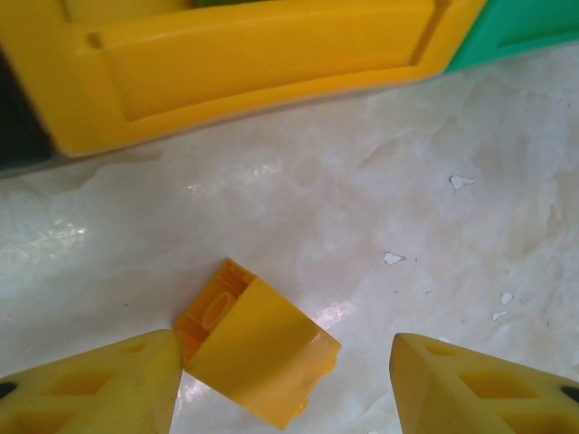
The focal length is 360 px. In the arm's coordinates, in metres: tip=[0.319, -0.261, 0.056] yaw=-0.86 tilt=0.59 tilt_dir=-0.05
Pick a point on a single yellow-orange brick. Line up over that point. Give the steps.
Single yellow-orange brick: pixel (258, 357)
Spot straight below the gripper: (271, 336)
Error right in the picture: about -0.004 m
Error up in the picture: about -0.006 m
Picture right, in the arm's axes = (cos(yaw), sin(yaw)) = (cos(-0.86), sin(-0.86)) = (0.652, -0.758)
Picture up, in the arm's axes = (-sin(yaw), cos(yaw)) = (0.758, 0.652)
Move = error right * picture right + error up * picture up = -0.004 * (0.652, -0.758) + (-0.006) * (0.758, 0.652) = (-0.007, -0.001) m
New position = tip + move = (0.319, -0.261) + (-0.007, -0.001) = (0.312, -0.262) m
Distance to move = sqrt((-0.007)^2 + (-0.001)^2) = 0.007 m
Lined up to begin with (within 0.02 m)? 0.007 < 0.02, so yes
